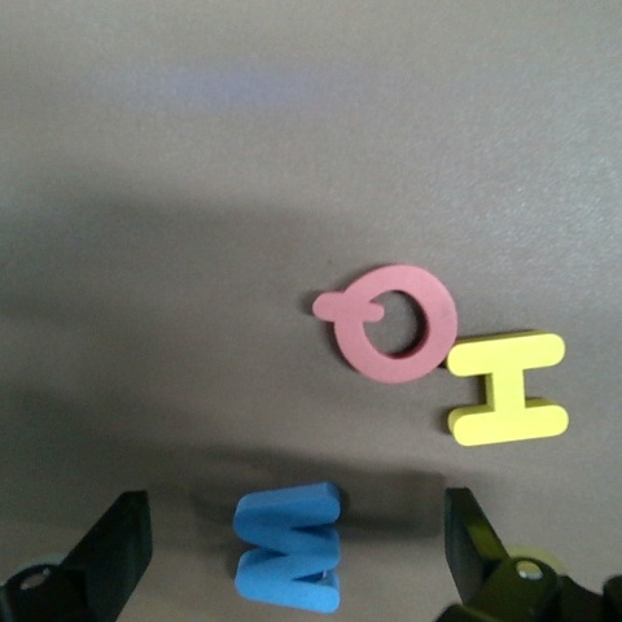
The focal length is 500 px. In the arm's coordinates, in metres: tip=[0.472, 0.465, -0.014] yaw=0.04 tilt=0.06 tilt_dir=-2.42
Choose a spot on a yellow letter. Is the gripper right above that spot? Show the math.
Yellow letter: pixel (499, 357)
Where the gripper would land: (297, 495)
Offset right in the picture ≈ 0.058 m
Offset up in the picture ≈ 0.051 m
Picture right, in the arm's axes = (cos(yaw), sin(yaw)) = (cos(0.04), sin(0.04)) = (0.999, 0.040)
Picture up, in the arm's axes = (-sin(yaw), cos(yaw)) = (-0.040, 0.999)
Move = offset right × picture right + offset up × picture up = 0.058 × (0.999, 0.040) + 0.051 × (-0.040, 0.999) = (0.056, 0.053) m
Goal = tip + move = (0.472, 0.465) + (0.056, 0.053) = (0.528, 0.518) m
Length of the move = √(0.056² + 0.053²) = 0.077 m
Lined up (within 0.02 m)? 0.077 ≥ 0.02, so no
